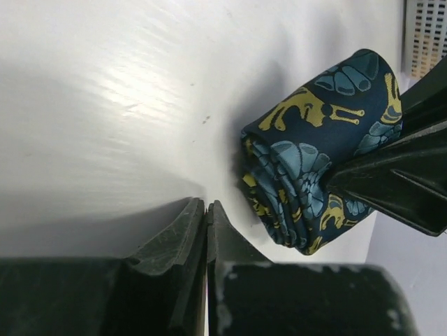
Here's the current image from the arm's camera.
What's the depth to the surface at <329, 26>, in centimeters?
Looks like 24.5 cm.
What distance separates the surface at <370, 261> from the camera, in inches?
About 27.5 in from the camera.
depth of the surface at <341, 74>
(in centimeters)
Roughly 15.7 cm from the viewpoint.
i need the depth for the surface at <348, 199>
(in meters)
0.178 m from the camera.
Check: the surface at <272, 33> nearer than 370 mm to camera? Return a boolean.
true
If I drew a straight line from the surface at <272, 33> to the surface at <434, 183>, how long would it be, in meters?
The distance is about 0.127 m.
